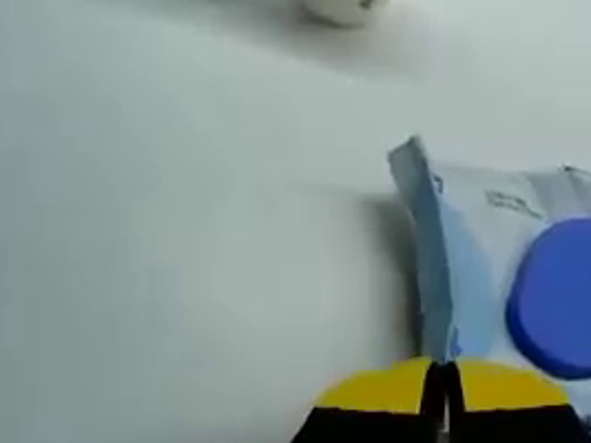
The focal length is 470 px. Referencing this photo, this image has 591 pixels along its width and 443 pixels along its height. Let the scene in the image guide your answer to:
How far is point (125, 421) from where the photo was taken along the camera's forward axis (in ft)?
0.451

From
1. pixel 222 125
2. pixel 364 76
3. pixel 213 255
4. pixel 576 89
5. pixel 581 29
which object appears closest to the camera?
pixel 213 255

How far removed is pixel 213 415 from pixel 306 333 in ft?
0.144

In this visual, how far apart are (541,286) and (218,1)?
8.18 inches

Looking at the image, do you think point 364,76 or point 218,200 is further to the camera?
point 364,76

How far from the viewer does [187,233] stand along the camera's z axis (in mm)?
170

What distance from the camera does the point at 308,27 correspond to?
0.230 meters

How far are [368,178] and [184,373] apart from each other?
0.351 ft

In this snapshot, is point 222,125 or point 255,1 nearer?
point 222,125

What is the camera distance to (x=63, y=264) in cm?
15.7

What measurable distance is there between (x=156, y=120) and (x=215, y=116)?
0.026m

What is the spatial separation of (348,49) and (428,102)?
50mm

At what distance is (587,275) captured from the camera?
0.530 feet

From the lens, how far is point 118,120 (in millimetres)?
186

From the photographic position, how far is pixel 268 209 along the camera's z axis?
0.180 metres

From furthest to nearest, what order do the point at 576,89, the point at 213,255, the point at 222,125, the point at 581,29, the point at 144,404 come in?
the point at 581,29 → the point at 576,89 → the point at 222,125 → the point at 213,255 → the point at 144,404

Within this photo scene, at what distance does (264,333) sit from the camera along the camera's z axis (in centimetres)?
15.8

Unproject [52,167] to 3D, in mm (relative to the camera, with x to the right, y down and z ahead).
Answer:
(-101, -17, 172)

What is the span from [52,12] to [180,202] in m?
0.135

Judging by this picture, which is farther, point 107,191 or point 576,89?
point 576,89

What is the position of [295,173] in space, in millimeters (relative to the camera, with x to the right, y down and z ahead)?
(0, -19, 189)

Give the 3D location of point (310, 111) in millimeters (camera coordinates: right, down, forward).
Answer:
(6, -48, 205)

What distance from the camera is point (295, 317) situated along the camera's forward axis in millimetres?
162
